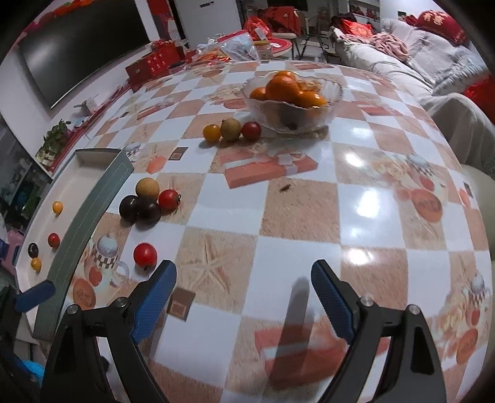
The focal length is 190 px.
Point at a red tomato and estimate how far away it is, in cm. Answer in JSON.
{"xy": [251, 129], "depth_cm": 20.2}
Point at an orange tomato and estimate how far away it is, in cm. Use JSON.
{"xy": [282, 88], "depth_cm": 17.4}
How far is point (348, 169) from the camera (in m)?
0.170
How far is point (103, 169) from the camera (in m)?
0.247
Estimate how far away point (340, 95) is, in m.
0.167
